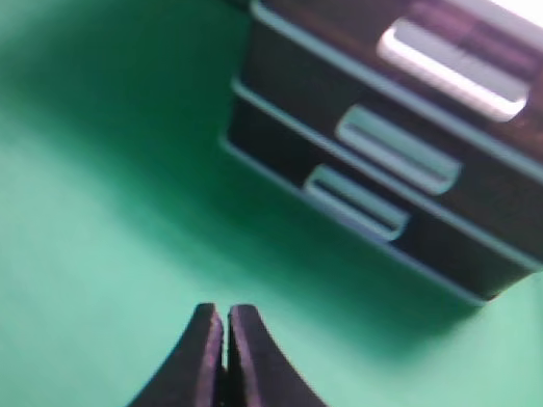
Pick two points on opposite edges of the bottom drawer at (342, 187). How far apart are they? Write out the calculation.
Physical size ≈ 30.9 cm
Edges: (233, 121), (507, 286)
Size in the image = √((507 − 233)² + (286 − 121)²) = 320 px
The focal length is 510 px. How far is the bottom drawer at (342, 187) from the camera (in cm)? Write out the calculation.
Depth = focal length × physical size ÷ size in the image = 510 × 30.9 ÷ 320 = 49.2 cm
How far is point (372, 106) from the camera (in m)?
0.42
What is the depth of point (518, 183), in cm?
39.2
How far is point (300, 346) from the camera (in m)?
0.47
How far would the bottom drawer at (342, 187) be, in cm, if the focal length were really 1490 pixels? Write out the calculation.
Depth = focal length × physical size ÷ size in the image = 1490 × 30.9 ÷ 320 = 143.9 cm
